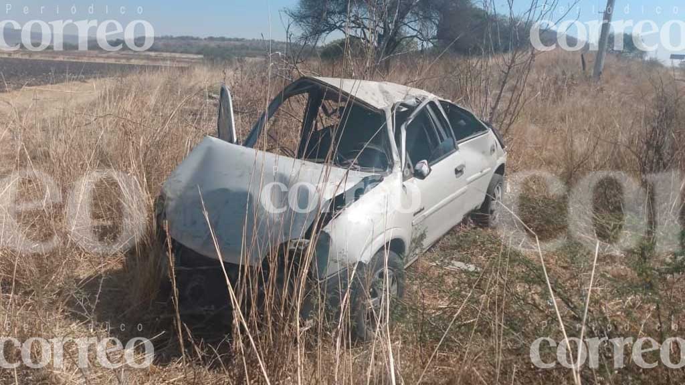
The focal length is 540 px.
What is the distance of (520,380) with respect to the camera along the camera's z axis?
2.48 m

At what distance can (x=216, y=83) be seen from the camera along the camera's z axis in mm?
12922

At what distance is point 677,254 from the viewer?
269cm

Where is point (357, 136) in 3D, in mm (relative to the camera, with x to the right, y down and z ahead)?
(118, -444, 4266)

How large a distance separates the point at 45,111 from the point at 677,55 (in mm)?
9075

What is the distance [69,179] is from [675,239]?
4812 mm

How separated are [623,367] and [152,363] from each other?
8.12ft

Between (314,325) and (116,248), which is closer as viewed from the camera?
(314,325)

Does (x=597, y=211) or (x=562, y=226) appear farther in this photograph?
(x=597, y=211)

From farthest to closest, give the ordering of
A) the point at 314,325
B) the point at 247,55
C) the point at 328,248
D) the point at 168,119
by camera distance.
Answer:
the point at 247,55
the point at 168,119
the point at 328,248
the point at 314,325

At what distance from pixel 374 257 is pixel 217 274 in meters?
1.05

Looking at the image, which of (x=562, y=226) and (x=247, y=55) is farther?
(x=247, y=55)

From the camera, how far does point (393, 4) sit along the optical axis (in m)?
13.4

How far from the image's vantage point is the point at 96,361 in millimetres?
3064

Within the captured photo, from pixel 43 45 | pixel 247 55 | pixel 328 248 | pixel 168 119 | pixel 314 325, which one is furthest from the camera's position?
pixel 247 55

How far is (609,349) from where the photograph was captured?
7.84 feet

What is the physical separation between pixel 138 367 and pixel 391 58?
7.62 meters

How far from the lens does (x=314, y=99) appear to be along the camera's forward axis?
15.5 feet

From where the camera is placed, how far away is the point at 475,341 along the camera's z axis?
2680mm

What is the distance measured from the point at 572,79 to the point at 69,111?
14.4 metres

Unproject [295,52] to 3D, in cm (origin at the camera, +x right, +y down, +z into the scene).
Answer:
(-67, -199, 769)

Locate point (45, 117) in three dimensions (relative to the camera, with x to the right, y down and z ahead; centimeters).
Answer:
(-380, -95, 694)

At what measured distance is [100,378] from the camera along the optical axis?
2.90 metres
